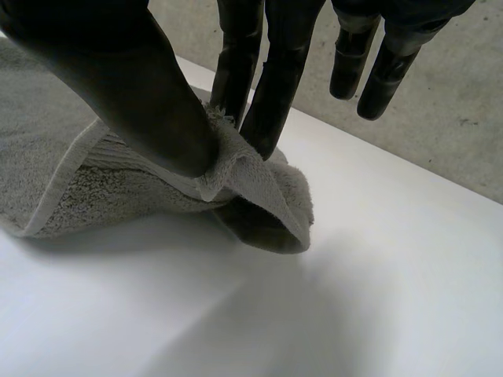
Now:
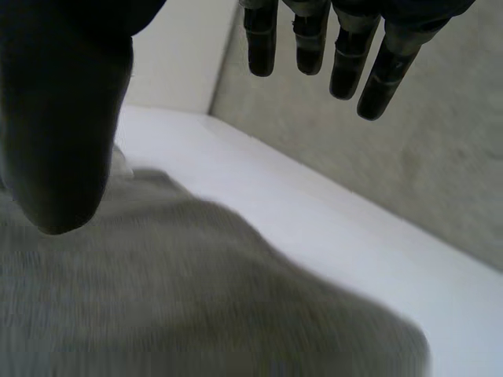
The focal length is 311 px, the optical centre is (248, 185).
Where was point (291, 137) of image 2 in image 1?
[205, 48]
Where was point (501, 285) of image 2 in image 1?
[351, 140]
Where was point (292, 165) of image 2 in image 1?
[206, 72]
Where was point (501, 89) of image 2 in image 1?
out of view
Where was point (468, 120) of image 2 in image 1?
[330, 14]
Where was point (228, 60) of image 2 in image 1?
out of view
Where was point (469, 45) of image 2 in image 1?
out of view
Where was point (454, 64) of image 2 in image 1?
out of view
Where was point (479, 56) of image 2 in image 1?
out of view
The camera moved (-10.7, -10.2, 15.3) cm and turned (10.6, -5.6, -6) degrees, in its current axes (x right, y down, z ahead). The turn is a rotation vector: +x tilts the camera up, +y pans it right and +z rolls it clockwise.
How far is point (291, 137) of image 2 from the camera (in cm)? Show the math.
Match in image 1: (205, 48)
Lens distortion: small
With the camera's turn undone = (205, 48) rotated by (-10.6, 5.6, 6) degrees = (248, 111)
Disparity in x = 248 - 291 = -43 px
Pixels from centre = 248 - 248 = 0 px
Depth = (focal length * move right - pixels from centre * move ahead) / disparity = (311 * (-10.7) - 0 * 15.3) / (-43) = (-3327.7 - 0) / (-43) = -3327.7 / (-43) = 77.4 cm
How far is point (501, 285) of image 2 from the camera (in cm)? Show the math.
Match in image 1: (351, 140)
Lens distortion: small
With the camera's turn undone = (351, 140) rotated by (-10.6, 5.6, 6) degrees = (386, 210)
Disparity in x = 386 - 501 = -115 px
Pixels from centre = 386 - 248 = 138 px
Depth = (focal length * move right - pixels from centre * move ahead) / disparity = (311 * (-10.7) - 138 * 15.3) / (-115) = (-3327.7 - 2111.4) / (-115) = -5439.1 / (-115) = 47.3 cm
